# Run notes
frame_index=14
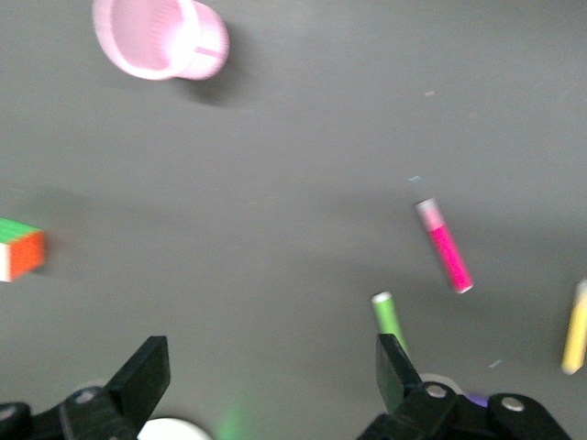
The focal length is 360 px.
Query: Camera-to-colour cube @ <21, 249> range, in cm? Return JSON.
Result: {"result_cm": 49.6}
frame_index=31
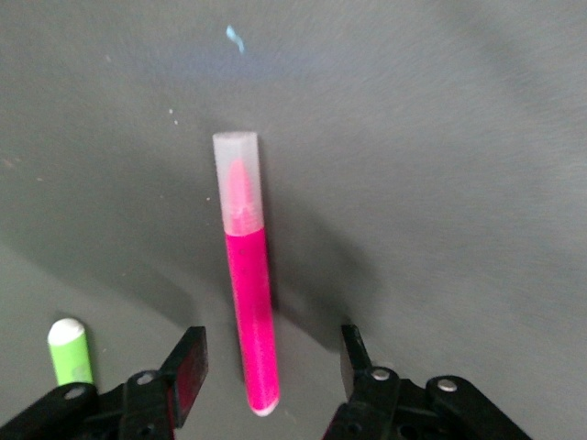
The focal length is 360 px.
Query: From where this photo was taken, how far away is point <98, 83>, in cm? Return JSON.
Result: {"result_cm": 13.0}
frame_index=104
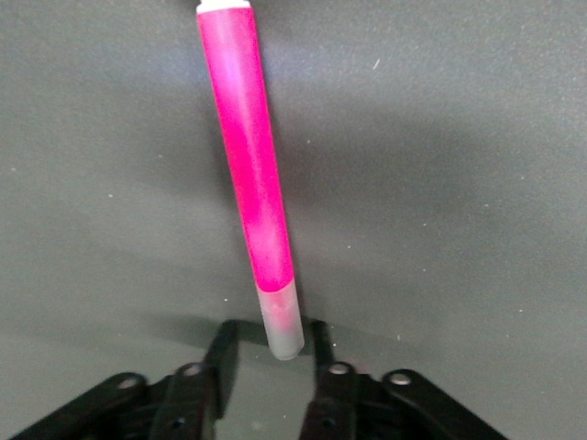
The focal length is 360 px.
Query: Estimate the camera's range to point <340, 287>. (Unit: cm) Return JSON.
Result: {"result_cm": 14.4}
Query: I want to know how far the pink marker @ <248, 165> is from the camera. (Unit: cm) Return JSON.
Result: {"result_cm": 10.8}
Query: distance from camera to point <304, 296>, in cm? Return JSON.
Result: {"result_cm": 14.7}
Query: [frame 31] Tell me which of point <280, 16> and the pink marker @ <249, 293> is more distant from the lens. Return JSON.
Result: {"result": "pink marker @ <249, 293>"}
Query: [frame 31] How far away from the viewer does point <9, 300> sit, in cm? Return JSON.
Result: {"result_cm": 18.9}
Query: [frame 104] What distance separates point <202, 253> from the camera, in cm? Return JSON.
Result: {"result_cm": 14.0}
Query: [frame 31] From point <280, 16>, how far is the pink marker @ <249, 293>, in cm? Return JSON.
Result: {"result_cm": 9.9}
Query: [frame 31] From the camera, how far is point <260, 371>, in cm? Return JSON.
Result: {"result_cm": 15.6}
